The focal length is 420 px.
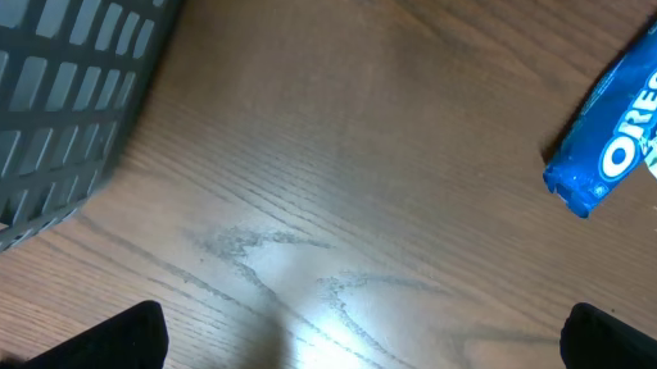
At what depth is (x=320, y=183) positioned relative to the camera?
338 millimetres

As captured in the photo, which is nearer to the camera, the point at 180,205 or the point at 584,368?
the point at 584,368

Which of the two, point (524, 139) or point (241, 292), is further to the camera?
point (241, 292)

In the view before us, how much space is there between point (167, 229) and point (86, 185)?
7.5 cm

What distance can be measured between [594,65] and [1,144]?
374 millimetres

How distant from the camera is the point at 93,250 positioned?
0.365m

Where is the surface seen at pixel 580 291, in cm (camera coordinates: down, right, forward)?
(8.9, 20.9, 32.9)

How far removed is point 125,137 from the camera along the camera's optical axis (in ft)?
1.098

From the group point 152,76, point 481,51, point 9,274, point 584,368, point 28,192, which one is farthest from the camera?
point 9,274

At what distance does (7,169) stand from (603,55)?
1.267 feet

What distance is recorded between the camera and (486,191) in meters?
0.326

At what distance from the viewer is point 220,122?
0.339m

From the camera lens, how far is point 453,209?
330 mm

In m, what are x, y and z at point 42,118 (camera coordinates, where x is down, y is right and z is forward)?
(-0.033, -0.141, 0.215)

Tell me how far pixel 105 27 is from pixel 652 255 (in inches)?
16.52

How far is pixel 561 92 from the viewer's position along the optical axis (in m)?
0.308

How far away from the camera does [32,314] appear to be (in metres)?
0.379

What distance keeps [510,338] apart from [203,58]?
0.340 metres

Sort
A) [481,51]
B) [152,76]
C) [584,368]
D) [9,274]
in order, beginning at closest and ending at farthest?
[584,368] < [481,51] < [152,76] < [9,274]

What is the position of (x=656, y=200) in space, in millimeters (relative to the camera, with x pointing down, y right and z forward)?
(13, 263, 312)

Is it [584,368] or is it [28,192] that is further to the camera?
[28,192]

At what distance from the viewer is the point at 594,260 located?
32.4cm

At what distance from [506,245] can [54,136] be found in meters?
0.316
